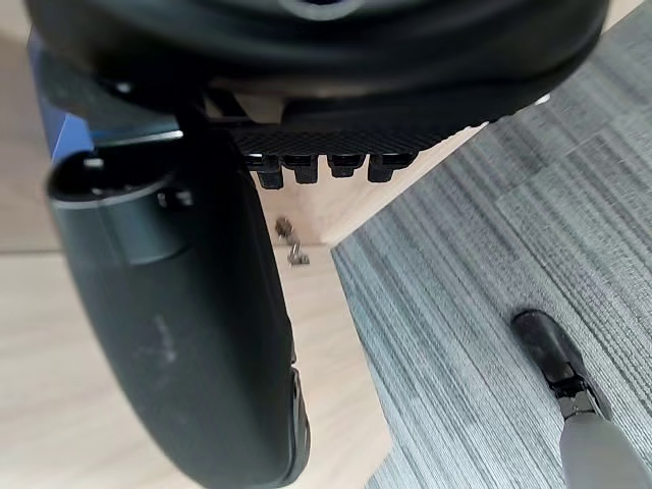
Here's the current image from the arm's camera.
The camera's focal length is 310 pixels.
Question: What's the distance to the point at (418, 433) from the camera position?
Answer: 62.3 cm

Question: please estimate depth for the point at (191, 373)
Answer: 5.9 cm

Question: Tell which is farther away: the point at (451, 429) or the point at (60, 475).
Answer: the point at (451, 429)

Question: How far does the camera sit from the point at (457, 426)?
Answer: 57.8 cm

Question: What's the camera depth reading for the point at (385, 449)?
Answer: 55.9 cm

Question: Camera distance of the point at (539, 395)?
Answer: 50.2 cm

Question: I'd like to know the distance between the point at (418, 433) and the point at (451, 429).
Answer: 7.3 cm

